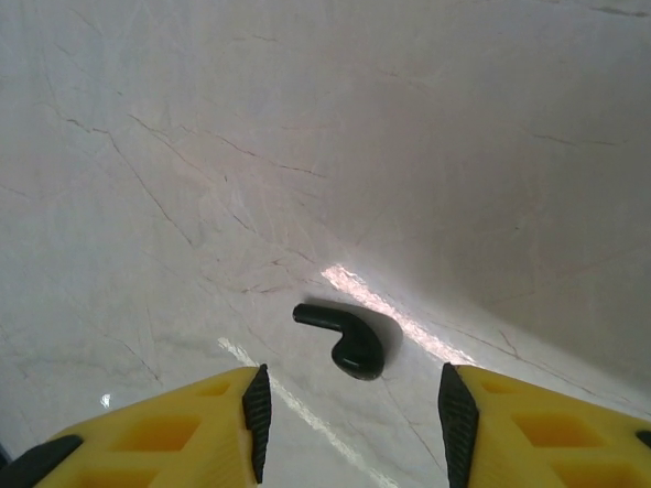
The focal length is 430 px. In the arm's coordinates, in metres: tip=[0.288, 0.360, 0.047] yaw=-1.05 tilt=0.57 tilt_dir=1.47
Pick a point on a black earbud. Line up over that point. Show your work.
Black earbud: pixel (358, 353)
Where the gripper would land: (408, 334)
Error right in the picture ≈ -0.012 m
Error up in the picture ≈ -0.005 m
Picture right, in the arm's axes = (cos(yaw), sin(yaw)) = (cos(-1.05), sin(-1.05)) = (0.498, -0.867)
Picture up, in the arm's axes = (-sin(yaw), cos(yaw)) = (0.867, 0.498)
Move = error right · picture right + error up · picture up = -0.012 · (0.498, -0.867) + (-0.005) · (0.867, 0.498) = (-0.010, 0.008) m
Goal = tip + move = (0.288, 0.360) + (-0.010, 0.008) = (0.278, 0.368) m
Length of the move = √((-0.010)² + 0.008²) = 0.013 m
Lined up to begin with (within 0.02 m)? 0.013 < 0.02, so yes
